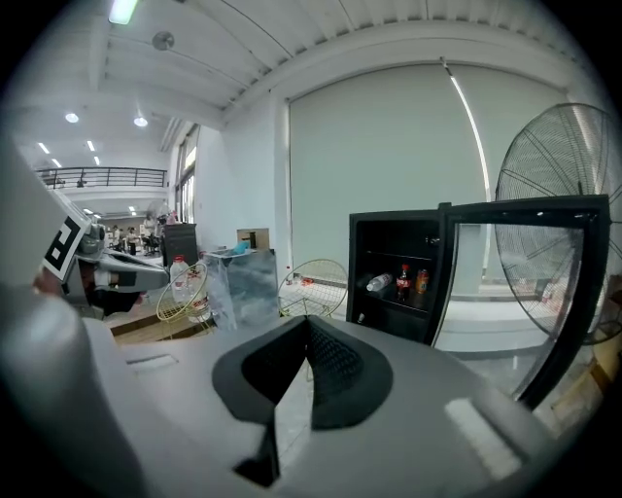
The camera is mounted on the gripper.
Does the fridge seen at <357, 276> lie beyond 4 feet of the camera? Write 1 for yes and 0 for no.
0
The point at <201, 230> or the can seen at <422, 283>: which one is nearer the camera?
can seen at <422, 283>
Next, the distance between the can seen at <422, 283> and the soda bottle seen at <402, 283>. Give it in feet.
0.5
